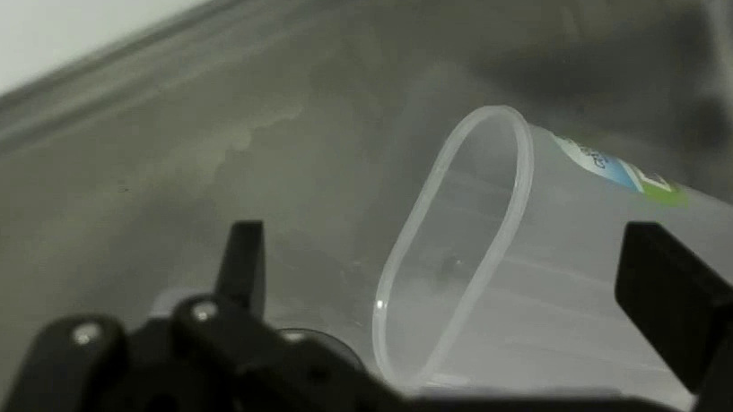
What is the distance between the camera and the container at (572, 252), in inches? around 14 inches
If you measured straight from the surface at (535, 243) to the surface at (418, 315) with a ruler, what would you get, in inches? around 5 inches
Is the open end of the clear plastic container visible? Yes, its open, rounded rim is in view.
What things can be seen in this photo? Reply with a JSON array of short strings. ["translucent plastic container with a label", "black gripper fingers", "grey metallic-looking surface"]
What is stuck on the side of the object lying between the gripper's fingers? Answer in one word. Label
